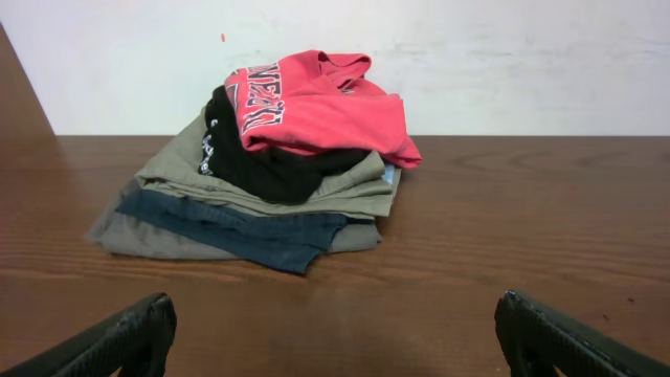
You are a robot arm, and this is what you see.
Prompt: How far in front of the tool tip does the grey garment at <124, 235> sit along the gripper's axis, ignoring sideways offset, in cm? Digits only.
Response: 21.1

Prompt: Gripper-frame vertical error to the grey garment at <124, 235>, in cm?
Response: down 11.7

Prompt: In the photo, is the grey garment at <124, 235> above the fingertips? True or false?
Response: True

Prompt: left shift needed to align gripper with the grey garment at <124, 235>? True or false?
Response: True

